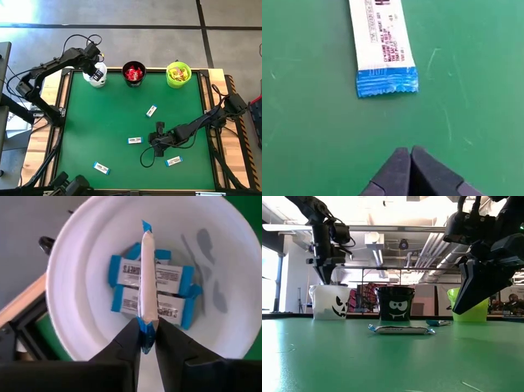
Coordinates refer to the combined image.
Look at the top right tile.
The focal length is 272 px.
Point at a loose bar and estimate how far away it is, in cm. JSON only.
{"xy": [380, 23], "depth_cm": 14.5}
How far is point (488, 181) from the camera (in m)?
0.14
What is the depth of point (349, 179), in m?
0.13
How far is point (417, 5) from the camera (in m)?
0.16
